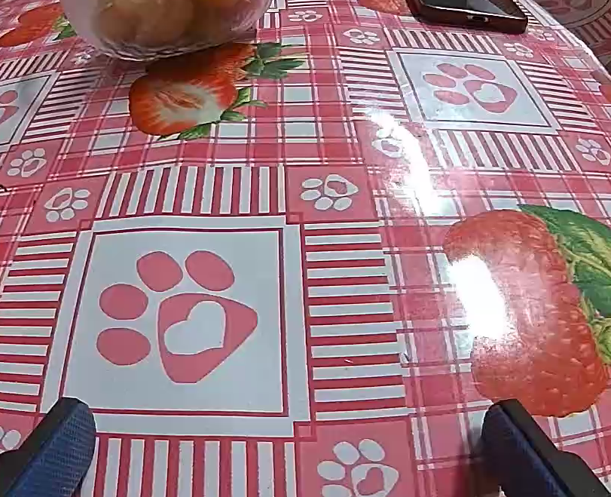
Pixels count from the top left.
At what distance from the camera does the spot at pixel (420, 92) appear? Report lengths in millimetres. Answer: Its depth is about 205 millimetres.
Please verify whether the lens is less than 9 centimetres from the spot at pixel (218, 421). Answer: no
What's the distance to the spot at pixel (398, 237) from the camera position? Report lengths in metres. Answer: The depth is 0.150 metres.
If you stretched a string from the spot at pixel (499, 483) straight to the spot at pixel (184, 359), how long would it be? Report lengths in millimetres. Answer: Estimated: 89 millimetres.
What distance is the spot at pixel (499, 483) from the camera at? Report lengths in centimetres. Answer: It's roughly 9.5 centimetres from the lens.
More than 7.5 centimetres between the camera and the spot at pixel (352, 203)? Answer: yes
